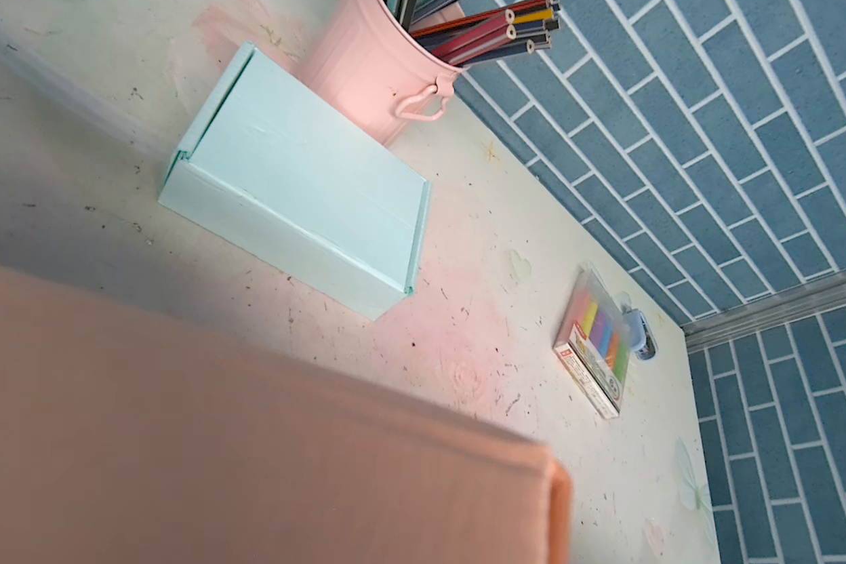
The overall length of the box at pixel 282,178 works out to 15.5 cm.
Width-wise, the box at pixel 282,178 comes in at 11.1 cm.
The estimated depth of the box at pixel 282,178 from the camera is 27.3 cm.
